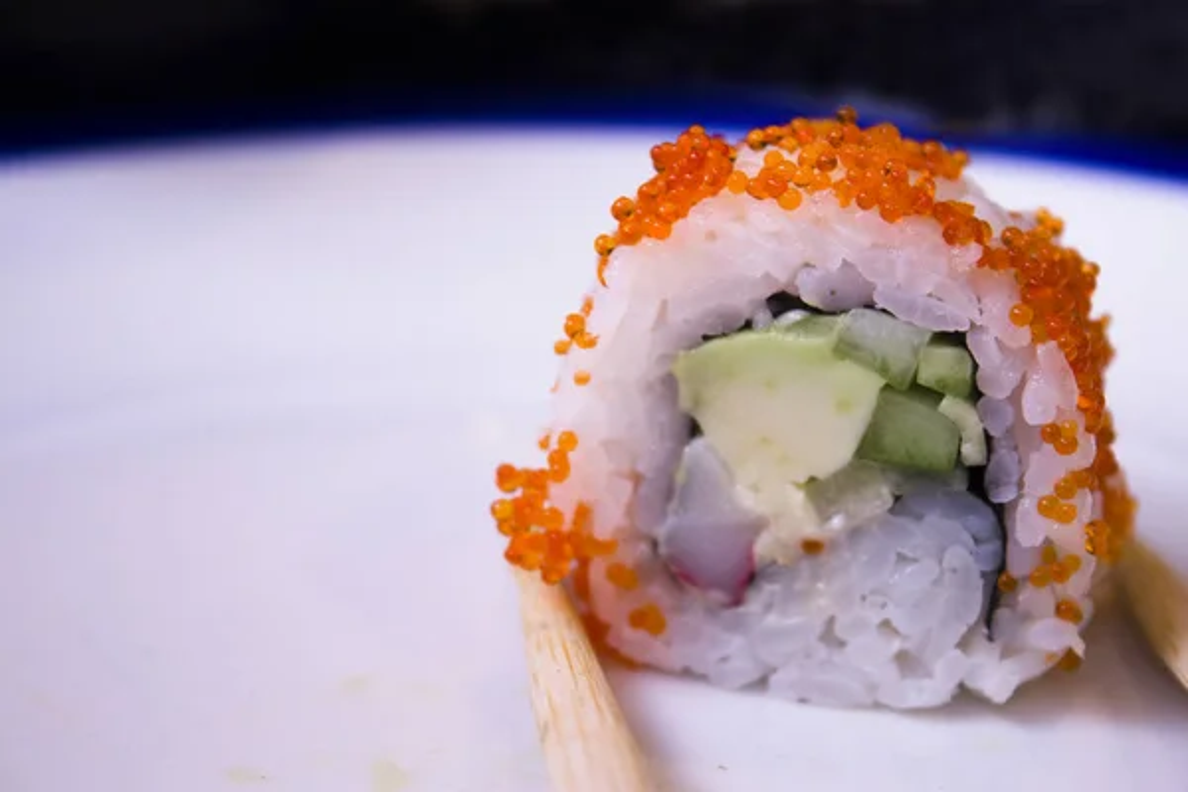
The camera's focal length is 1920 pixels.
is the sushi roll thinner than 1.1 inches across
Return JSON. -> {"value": false}
